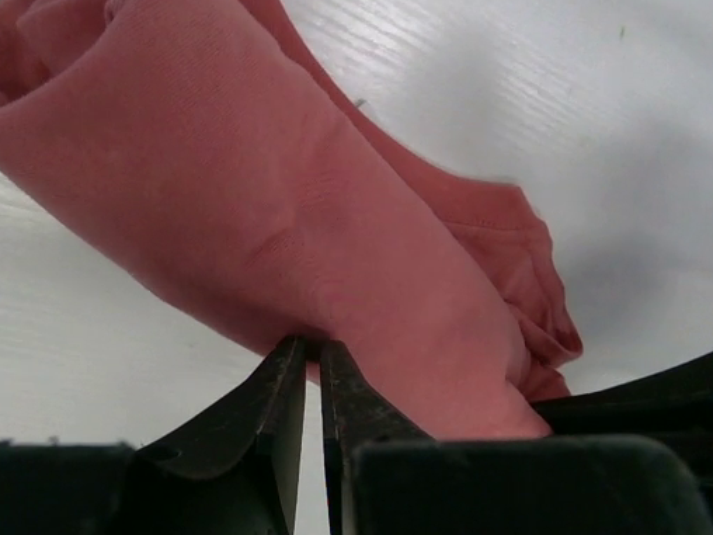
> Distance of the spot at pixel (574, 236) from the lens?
I'd say 26.6 cm.
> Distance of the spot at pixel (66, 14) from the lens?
I'd say 12.9 cm.
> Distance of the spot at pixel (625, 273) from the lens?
I'd say 29.0 cm.
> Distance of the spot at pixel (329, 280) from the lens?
I'd say 16.7 cm.
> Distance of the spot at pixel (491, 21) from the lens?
I'd say 20.5 cm.
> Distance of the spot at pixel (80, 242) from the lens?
I'd say 18.8 cm.
